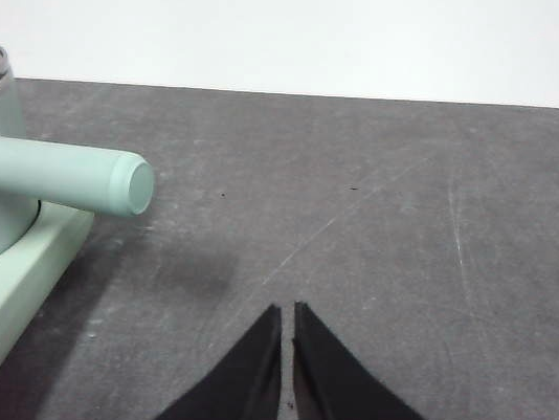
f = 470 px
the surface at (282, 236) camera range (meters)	0.387
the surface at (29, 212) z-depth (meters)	0.276
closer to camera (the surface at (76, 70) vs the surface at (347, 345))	surface at (347, 345)
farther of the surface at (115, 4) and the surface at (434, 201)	surface at (115, 4)
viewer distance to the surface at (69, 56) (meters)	0.695
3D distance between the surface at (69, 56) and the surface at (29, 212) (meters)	0.503
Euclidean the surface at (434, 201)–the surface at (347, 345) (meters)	0.212
